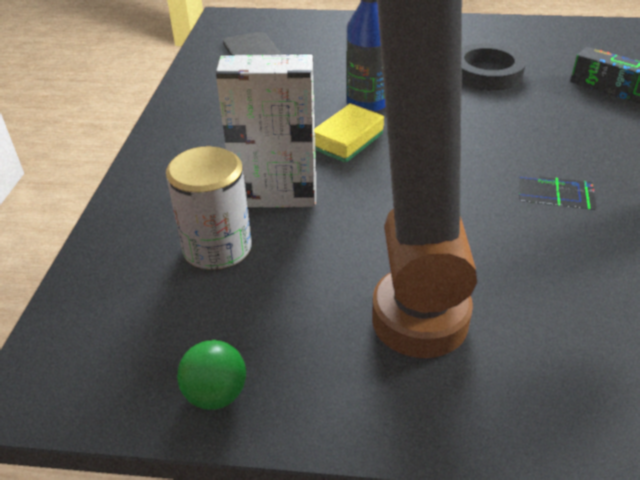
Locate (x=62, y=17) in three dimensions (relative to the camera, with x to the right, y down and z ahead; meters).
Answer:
(-1.175, -1.015, 2.949)

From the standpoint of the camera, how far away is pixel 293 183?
0.734m

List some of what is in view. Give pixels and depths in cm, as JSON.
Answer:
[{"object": "ball", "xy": [211, 375], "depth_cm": 51.6}, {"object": "can", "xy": [210, 207], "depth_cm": 62.1}]

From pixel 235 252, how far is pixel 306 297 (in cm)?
9.0

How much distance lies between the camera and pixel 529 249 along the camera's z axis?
69.5 centimetres

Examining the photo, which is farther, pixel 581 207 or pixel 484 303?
pixel 581 207

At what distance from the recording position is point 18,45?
107.64 inches

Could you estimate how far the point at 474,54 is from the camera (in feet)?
3.321

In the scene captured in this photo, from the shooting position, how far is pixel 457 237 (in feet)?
1.739

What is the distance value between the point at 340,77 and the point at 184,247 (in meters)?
0.447

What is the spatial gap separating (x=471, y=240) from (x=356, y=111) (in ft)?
0.854

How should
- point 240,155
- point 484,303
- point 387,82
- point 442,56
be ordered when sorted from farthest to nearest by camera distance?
point 240,155 → point 484,303 → point 387,82 → point 442,56

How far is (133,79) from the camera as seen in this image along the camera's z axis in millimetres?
2489

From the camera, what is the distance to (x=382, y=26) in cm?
41.6

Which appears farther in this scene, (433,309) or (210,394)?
(433,309)

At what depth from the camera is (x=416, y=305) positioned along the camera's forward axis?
0.549 m

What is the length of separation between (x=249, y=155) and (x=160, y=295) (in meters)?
0.180

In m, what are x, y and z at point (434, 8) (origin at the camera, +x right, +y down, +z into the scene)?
(0.069, -0.140, 0.391)
